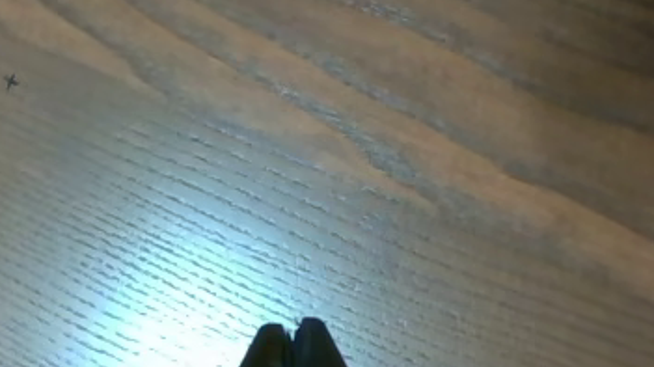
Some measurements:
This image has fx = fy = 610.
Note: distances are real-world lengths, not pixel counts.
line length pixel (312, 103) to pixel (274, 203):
4 cm
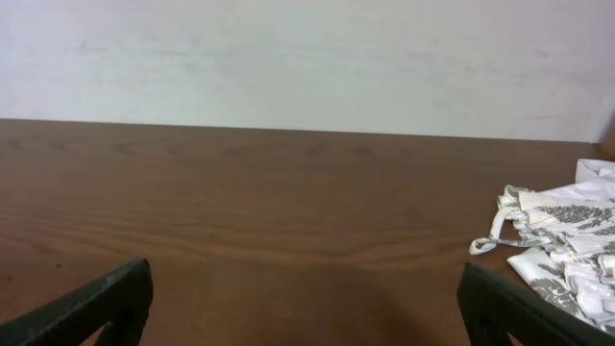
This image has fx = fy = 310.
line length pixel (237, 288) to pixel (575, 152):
64 cm
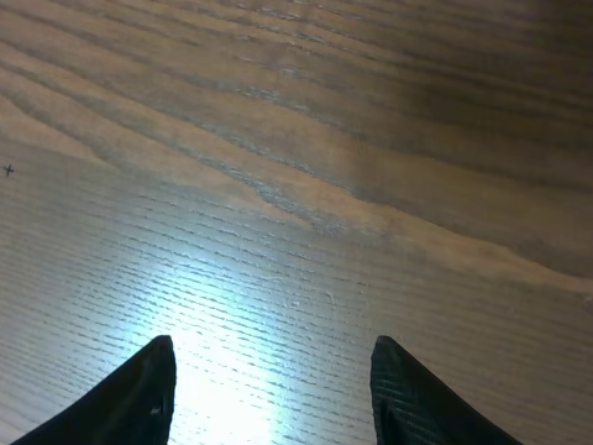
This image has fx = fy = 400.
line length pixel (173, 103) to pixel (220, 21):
4 cm
